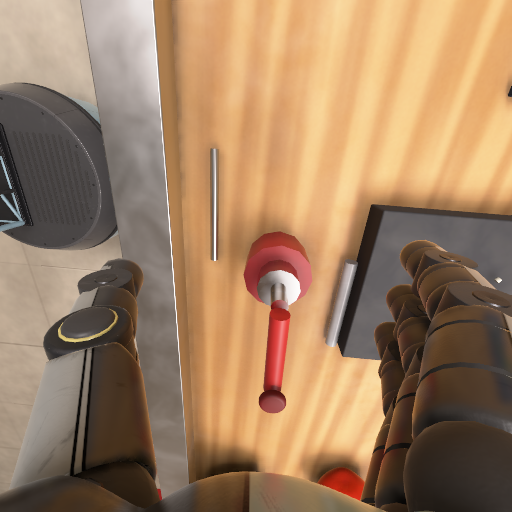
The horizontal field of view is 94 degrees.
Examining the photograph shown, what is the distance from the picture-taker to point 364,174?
262mm

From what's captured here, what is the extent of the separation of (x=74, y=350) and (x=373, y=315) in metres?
0.297

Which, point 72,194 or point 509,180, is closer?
point 509,180

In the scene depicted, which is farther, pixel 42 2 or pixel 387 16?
pixel 42 2

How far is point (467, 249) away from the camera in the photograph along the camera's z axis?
0.829 ft

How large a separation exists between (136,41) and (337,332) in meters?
0.376

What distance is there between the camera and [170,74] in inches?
8.80

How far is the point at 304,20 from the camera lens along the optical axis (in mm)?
214

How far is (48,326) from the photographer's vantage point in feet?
4.960

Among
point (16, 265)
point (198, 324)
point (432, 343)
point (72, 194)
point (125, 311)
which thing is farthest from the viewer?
point (16, 265)

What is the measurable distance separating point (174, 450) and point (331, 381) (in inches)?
11.85

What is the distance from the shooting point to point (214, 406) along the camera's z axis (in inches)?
16.78

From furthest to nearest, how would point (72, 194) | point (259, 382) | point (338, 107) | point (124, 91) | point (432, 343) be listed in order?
point (72, 194)
point (259, 382)
point (338, 107)
point (124, 91)
point (432, 343)

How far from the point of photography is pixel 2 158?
0.801m

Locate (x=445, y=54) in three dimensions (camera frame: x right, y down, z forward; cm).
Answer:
(17.4, -18.5, 21.8)

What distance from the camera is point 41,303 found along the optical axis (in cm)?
144.3

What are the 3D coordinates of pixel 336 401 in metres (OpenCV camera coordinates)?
(0.137, 0.248, 0.404)

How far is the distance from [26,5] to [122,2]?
1276 millimetres

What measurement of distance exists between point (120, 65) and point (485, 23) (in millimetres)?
319

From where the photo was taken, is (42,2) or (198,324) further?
(42,2)

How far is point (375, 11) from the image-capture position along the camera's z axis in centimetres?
20.9

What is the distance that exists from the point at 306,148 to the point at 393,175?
10.0 centimetres

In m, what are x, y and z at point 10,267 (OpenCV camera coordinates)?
(-1.398, 0.065, 1.353)
